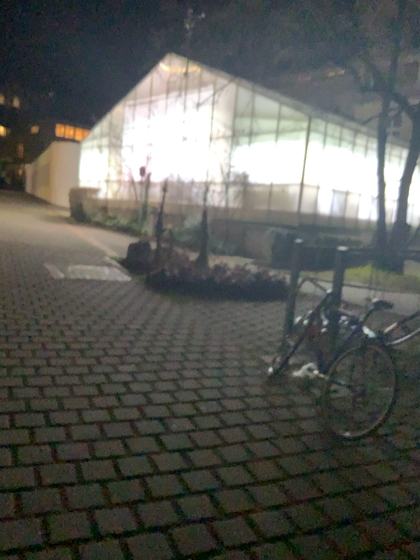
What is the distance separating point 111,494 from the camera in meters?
2.25

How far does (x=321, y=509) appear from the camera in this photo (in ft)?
7.70

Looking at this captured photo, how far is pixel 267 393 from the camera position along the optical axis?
12.0ft

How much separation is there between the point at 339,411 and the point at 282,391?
464 millimetres

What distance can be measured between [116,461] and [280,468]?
91 cm

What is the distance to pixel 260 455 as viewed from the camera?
2.78 meters

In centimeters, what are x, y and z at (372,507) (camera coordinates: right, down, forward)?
(83, 119, 241)

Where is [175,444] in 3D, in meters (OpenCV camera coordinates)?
(-0.20, 1.00, 2.77)

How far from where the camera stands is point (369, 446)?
3.05m

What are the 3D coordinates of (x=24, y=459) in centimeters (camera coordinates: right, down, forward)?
(-95, 96, 243)

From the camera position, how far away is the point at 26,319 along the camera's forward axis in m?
4.78

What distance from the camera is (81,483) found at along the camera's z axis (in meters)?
2.30

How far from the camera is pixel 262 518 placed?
87.7 inches

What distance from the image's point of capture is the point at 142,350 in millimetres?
4359

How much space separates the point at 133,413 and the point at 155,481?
0.73 meters

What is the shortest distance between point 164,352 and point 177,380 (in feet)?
2.22
